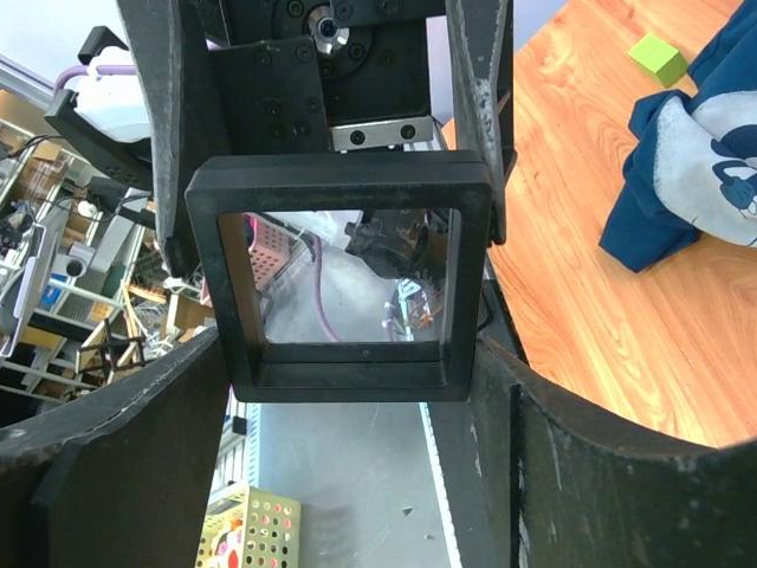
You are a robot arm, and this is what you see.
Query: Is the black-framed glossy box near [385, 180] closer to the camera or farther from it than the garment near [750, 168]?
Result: closer
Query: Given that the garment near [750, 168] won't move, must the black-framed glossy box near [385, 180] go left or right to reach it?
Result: right
